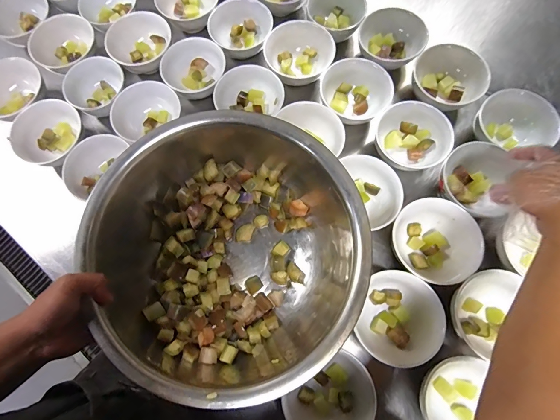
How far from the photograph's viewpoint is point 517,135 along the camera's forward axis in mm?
580

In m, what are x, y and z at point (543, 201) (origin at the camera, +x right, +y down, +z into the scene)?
(0.274, -0.009, 0.369)

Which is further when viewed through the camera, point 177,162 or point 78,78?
point 78,78

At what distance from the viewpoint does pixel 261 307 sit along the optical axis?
43.4 centimetres

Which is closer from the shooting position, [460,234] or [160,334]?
[160,334]

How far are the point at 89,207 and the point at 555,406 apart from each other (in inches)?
18.52

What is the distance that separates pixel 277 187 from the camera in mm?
470

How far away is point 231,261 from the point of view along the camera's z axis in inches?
18.15

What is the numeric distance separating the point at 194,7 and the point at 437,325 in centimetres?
71.0

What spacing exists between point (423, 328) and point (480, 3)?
0.67 metres

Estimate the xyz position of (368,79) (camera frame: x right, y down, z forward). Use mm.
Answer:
(154, -233, 593)

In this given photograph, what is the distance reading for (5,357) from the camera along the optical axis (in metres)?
0.29

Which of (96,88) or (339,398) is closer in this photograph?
(339,398)

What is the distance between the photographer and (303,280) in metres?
0.45

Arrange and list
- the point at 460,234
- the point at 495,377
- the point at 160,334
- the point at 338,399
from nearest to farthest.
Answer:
the point at 495,377 < the point at 160,334 < the point at 338,399 < the point at 460,234

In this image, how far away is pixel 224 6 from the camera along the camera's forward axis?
60.1 centimetres

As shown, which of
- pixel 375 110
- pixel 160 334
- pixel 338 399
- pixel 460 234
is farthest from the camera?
pixel 375 110

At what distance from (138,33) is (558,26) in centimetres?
81.4

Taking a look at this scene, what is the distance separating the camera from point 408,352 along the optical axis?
0.47m

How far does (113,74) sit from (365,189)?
50.5 centimetres

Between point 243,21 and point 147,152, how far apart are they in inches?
14.90

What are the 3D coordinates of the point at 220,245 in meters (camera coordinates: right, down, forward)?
(-0.088, 0.051, 0.458)

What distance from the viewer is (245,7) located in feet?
2.00
